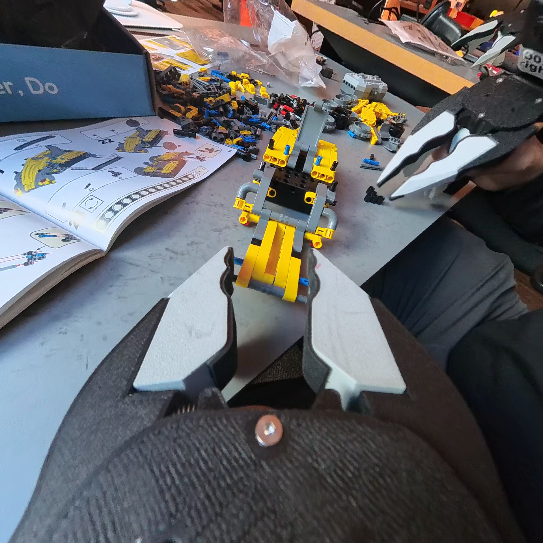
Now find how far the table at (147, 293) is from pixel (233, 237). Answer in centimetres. 7.9
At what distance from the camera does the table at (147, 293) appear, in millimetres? 146
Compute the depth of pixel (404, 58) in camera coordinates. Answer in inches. 21.7
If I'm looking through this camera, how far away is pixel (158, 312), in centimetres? 8.5
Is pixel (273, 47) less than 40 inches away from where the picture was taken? yep
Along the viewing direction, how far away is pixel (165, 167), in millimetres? 216
